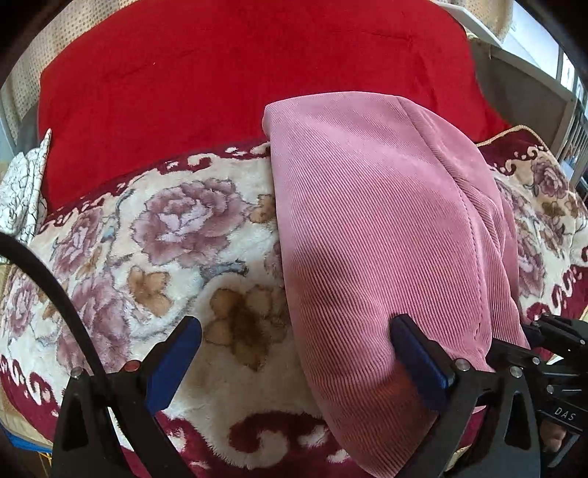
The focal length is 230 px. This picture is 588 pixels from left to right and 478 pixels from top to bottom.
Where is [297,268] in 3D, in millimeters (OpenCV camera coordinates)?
(2, 8, 124)

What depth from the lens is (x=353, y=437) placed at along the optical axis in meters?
0.078

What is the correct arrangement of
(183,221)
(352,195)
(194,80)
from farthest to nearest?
1. (194,80)
2. (183,221)
3. (352,195)

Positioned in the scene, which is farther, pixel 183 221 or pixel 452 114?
pixel 452 114

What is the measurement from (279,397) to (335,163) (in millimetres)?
168

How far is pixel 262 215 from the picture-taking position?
22.8 cm

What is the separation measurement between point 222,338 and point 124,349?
0.100 meters

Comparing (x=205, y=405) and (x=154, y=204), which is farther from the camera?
(x=154, y=204)

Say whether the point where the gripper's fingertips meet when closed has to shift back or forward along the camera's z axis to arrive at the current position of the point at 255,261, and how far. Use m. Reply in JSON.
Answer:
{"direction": "forward", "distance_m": 0.068}

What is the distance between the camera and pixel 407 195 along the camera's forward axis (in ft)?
0.406

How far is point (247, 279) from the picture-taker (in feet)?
0.623

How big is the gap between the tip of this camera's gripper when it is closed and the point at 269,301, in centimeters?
5.4

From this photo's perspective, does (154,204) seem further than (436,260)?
Yes

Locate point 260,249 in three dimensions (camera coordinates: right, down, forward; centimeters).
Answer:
(-3.0, -0.3, 20.6)

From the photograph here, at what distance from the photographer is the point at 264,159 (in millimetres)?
295

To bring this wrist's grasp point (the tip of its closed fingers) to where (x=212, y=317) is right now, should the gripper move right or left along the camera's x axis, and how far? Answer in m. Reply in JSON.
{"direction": "left", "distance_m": 0.066}

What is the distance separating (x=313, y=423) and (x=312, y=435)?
1.0 centimetres

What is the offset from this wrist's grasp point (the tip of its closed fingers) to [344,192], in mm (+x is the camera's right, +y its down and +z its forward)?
(31, -72, 1)

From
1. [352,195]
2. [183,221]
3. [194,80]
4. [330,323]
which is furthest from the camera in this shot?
[194,80]

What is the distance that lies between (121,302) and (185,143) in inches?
12.98

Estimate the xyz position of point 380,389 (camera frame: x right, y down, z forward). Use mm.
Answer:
(40, 63, 84)

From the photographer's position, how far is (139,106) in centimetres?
32.5

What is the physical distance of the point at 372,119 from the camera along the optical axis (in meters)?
0.153

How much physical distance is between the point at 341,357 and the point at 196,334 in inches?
2.97

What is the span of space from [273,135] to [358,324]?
0.163m

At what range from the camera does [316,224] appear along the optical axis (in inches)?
5.01

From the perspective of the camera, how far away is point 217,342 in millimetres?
162
